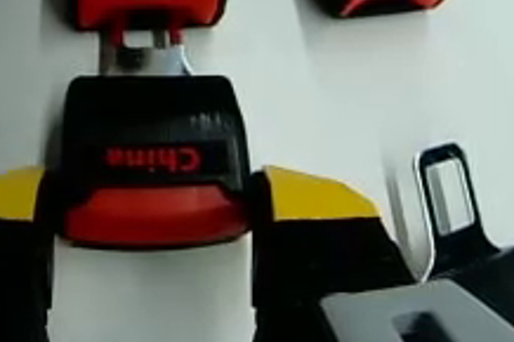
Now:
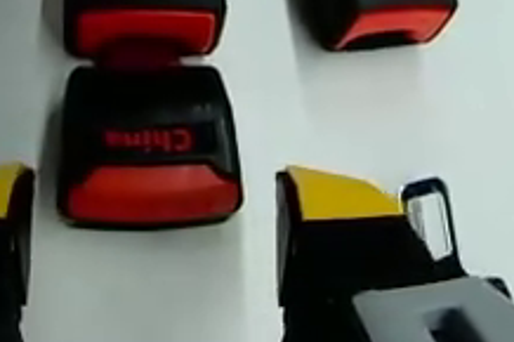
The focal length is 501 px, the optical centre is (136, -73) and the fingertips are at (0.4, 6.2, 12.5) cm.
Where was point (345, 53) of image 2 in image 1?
[350, 19]
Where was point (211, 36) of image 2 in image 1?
[215, 4]
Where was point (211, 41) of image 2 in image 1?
[215, 9]
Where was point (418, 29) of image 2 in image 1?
out of view
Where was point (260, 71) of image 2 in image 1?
[266, 40]
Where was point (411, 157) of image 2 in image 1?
[423, 125]
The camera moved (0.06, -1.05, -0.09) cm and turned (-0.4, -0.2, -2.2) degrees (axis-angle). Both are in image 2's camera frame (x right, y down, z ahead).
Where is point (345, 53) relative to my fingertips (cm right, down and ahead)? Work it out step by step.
Same point in image 1: (350, 19)
Lens distortion: too large to triangulate
Depth ~ 17.5 cm
Right of the camera ~ 7.9 cm
Down from the camera ~ 4.8 cm
Offset = (right, down, depth) - fingertips = (7.9, 4.8, 17.5) - (0.4, 6.2, 12.5) = (7.5, -1.4, 5.0) cm
Would the fingertips close on that exact spot? no
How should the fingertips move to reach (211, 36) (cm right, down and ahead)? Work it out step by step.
Same point in image 1: (215, 4)
Lens distortion: small
Corrected for the turn = (215, 4) rotated by (0.4, 0.2, 2.2) degrees = (214, 3)
Disparity in y = 3 - 36 = -33 px
Pixels from centre = 3 - (-73) = 76 px
Depth = (focal length * move down - pixels from centre * move ahead) / disparity = (501 * (-1.05) - 76 * (-0.09)) / (-33) = (-526.05 - (-6.84)) / (-33) = -519.21 / (-33) = 15.7 cm
Right of the camera = (x - centre x) * depth / focal length = (211 - 136) * 15.7 / 501 = 2.4 cm
Down from the camera = (y - centre y) * depth / focal length = (36 - (-73)) * 15.7 / 501 = 3.4 cm
Offset = (right, down, depth) - fingertips = (2.4, 3.4, 15.7) - (0.4, 6.2, 12.5) = (2.0, -2.8, 3.2) cm
Would the fingertips close on that exact spot? no
